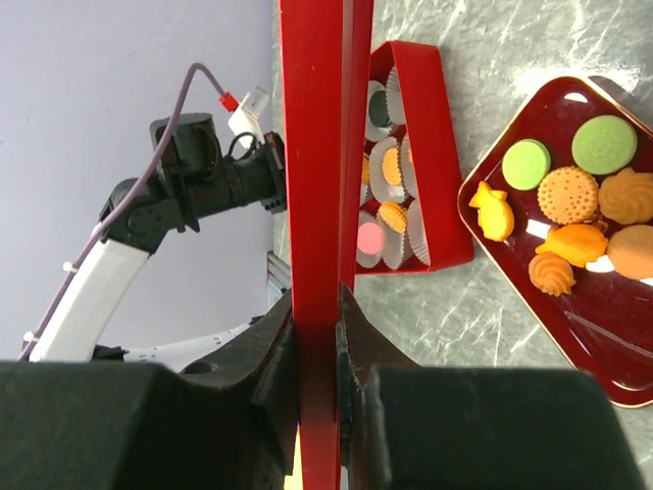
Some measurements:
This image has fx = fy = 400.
I want the depth gap: how far behind the point at 324,348 is the point at 123,100 (cm)?
Answer: 58.6 centimetres
Say the depth of the point at 334,62. Measure in cm.
Answer: 7.6 centimetres
Which has the lower depth value, the point at 66,59 or the point at 635,251?
Answer: The point at 635,251
